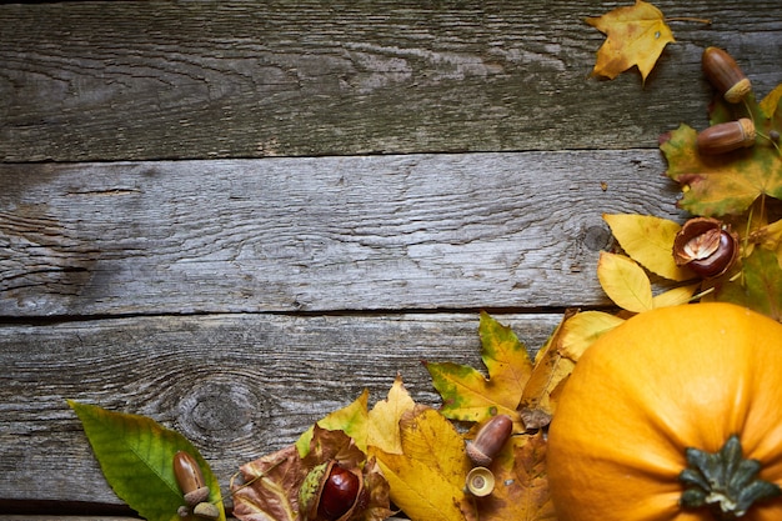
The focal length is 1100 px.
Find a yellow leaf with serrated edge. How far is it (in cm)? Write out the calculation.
Position in the image: (648, 243)
Edge pixels: (605, 214), (691, 277)
Size in pixels = √((691 - 605)² + (277 - 214)²) = 107 px
Physical size ≈ 6.3 cm
Depth = focal length × physical size / size in pixels = 1100 × 6.3 / 107 = 64.8 cm
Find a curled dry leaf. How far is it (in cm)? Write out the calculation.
Position in the image: (545, 380)
Edge pixels: (529, 429), (569, 310)
Size in pixels = √((569 - 529)² + (429 - 310)²) = 126 px
Physical size ≈ 7.3 cm
Depth = focal length × physical size / size in pixels = 1100 × 7.3 / 126 = 63.7 cm
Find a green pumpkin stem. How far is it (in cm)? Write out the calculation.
Position in the image: (723, 481)
Edge pixels: (678, 475), (781, 491)
Size in pixels = √((781 - 678)² + (491 - 475)²) = 104 px
Physical size ≈ 5.2 cm
Depth = focal length × physical size / size in pixels = 1100 × 5.2 / 104 = 55.0 cm
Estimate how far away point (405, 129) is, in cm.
67.3
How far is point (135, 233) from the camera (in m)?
0.672
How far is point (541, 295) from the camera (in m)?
0.665
